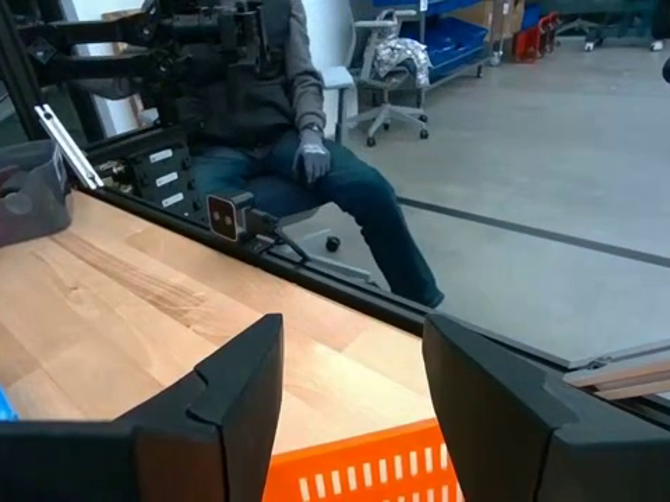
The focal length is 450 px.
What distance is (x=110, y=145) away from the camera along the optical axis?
869 millimetres

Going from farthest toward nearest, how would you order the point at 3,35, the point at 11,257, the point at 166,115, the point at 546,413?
the point at 166,115
the point at 3,35
the point at 11,257
the point at 546,413

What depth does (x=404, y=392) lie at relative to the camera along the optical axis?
31.1cm

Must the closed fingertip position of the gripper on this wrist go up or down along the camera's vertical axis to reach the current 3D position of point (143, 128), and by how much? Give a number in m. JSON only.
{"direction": "up", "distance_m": 0.286}

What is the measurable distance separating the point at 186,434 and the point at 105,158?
943mm

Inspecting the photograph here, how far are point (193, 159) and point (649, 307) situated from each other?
4.994 feet

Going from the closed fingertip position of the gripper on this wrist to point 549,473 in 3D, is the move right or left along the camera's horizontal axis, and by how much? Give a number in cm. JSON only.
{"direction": "right", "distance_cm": 2.4}

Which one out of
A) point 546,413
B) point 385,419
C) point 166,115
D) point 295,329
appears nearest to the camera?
point 546,413

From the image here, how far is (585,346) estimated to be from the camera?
141.0 centimetres

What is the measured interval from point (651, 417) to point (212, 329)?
1.014 feet

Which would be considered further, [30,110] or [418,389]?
[30,110]

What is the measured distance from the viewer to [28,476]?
35 millimetres

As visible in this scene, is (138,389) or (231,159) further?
(231,159)

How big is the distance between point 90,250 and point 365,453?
46.0 cm

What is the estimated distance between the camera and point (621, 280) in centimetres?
168.5

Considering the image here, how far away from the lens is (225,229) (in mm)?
492

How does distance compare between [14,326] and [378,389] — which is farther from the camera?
[14,326]

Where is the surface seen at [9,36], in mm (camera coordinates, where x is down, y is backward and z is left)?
(-335, -673, 509)

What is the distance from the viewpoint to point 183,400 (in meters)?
0.06

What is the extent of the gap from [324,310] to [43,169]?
43.2 cm

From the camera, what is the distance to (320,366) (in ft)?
1.10

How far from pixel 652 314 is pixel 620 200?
88.0 cm

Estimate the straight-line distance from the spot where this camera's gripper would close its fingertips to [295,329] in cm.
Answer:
26.9

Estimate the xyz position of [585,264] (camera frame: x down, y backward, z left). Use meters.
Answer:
(0.052, -1.780, -0.957)

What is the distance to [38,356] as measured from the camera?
363mm

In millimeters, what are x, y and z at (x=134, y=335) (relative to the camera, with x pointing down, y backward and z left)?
(73, -378, 173)

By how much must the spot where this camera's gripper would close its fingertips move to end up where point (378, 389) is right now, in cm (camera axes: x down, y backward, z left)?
(7.6, -20.4, -2.6)
